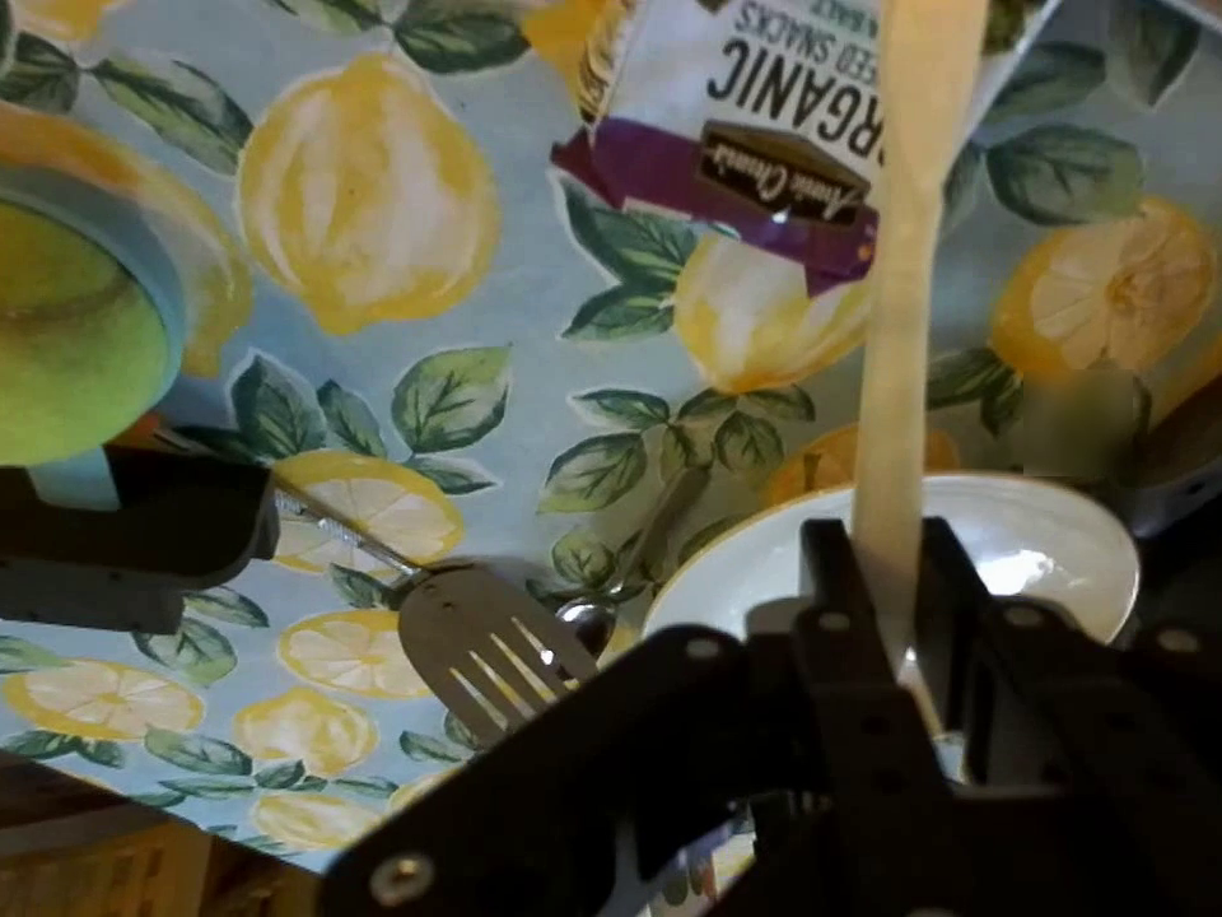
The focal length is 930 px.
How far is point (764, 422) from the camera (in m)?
0.345
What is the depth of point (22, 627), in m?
0.381
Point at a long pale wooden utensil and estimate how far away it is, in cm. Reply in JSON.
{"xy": [896, 354], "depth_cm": 15.1}
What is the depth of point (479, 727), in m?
0.419
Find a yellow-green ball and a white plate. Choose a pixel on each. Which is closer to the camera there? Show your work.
Yellow-green ball: pixel (26, 320), depth ≈ 20.7 cm
White plate: pixel (1049, 549), depth ≈ 38.9 cm
Compare the depths: 20.7 < 38.9
Answer: yellow-green ball
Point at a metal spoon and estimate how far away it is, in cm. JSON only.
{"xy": [586, 613], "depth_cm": 40.6}
